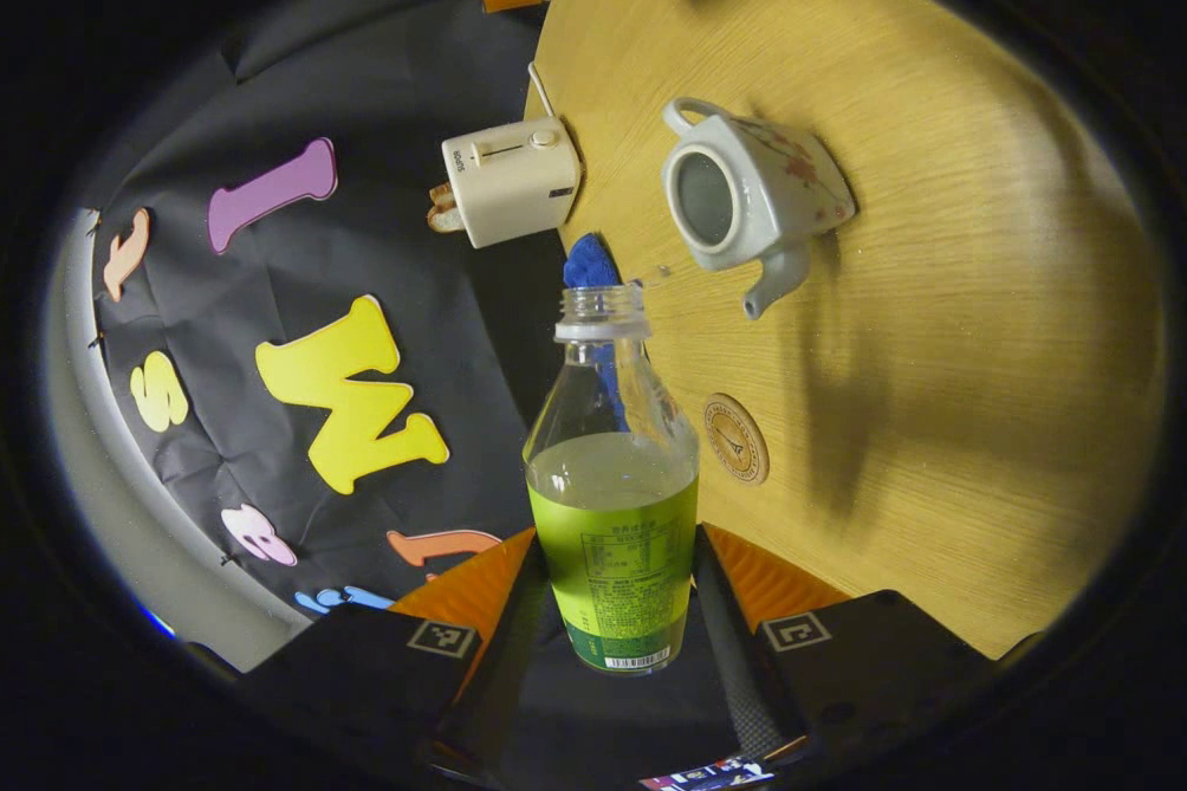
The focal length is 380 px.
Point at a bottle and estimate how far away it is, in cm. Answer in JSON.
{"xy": [610, 448], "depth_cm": 10.1}
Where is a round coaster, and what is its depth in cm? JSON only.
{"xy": [732, 428], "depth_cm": 27.8}
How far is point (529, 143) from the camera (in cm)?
32.8
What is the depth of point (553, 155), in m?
0.339
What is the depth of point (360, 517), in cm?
59.0
